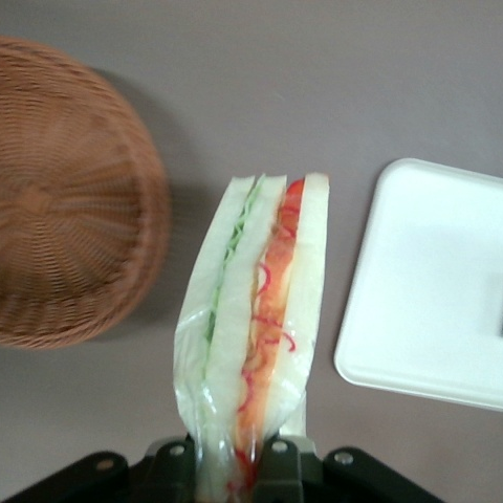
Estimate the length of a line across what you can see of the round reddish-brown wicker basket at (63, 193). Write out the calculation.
Actual size: about 27.9 cm
Edges: (62, 53), (62, 345)
Size in pixels = 345 - 53 = 292 px
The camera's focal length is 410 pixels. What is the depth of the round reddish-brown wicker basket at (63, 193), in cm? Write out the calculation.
Distance from the camera = focal length * actual size / size in pixels = 410 * 27.9 / 292 = 39.2 cm
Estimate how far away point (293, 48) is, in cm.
41.7
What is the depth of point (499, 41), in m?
0.422
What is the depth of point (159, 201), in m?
0.391
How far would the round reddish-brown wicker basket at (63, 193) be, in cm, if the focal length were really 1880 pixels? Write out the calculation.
Distance from the camera = focal length * actual size / size in pixels = 1880 * 27.9 / 292 = 179.6 cm
